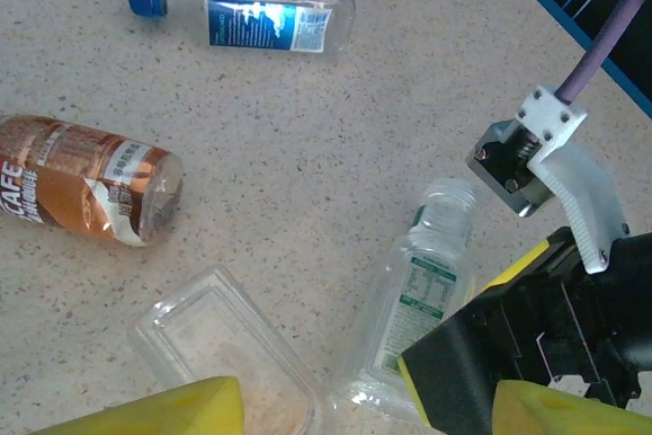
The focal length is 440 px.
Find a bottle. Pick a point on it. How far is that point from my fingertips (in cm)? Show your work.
Where the fingertips would meet: at (366, 402), depth ≈ 9.3 cm
Bottle: at (301, 11), depth ≈ 32.5 cm
Ahead = object depth - fingertip depth = 32.5 - 9.3 = 23.2 cm
Right of the fingertips ≈ -4.5 cm
Down from the fingertips ≈ -20.5 cm
Straight-line distance = √(ahead² + right² + down²) = √(23.2² + (-4.5)² + (-20.5)²) = 31.3 cm
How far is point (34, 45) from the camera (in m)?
0.30
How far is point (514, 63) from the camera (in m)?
0.46
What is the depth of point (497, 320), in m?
0.17
